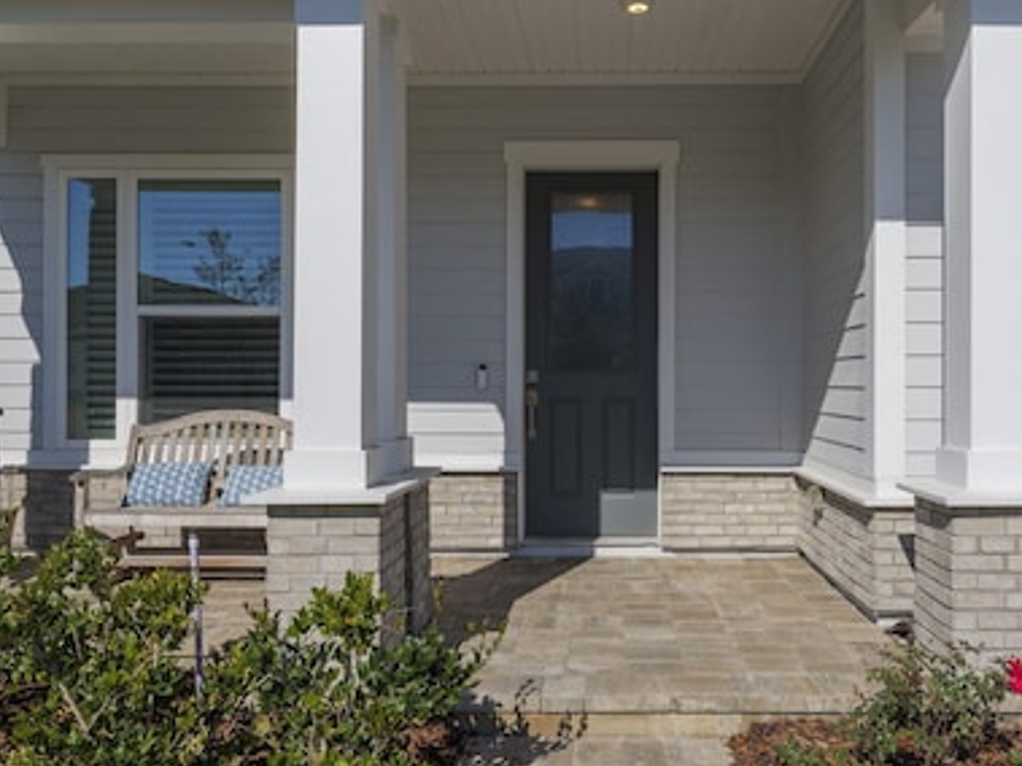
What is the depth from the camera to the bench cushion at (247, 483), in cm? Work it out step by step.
Opposite edges: (223, 485), (280, 485)
Actual span across the view ≈ 29.8 cm
Span in the image = 280 - 223 = 57 px
Focal length ≈ 980 px
Depth = focal length * actual span / span in the image = 980 * 29.8 / 57 = 512.4 cm
